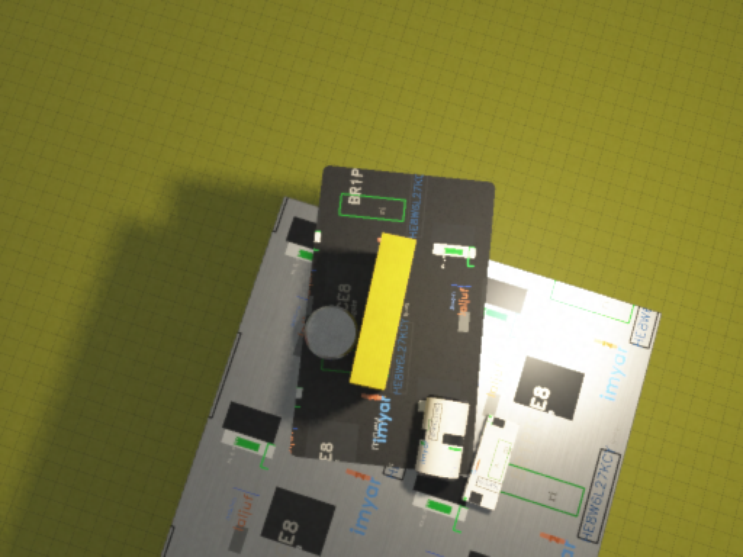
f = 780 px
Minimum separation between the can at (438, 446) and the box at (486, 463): 2 centimeters
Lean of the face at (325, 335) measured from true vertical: 90 degrees
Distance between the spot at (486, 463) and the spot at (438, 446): 10 centimeters
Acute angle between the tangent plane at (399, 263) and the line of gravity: 90 degrees
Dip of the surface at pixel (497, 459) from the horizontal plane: 0 degrees
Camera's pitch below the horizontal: 81 degrees
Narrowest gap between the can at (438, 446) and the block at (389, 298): 7 centimeters
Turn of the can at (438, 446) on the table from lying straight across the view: 80 degrees
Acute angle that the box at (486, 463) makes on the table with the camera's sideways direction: 72 degrees
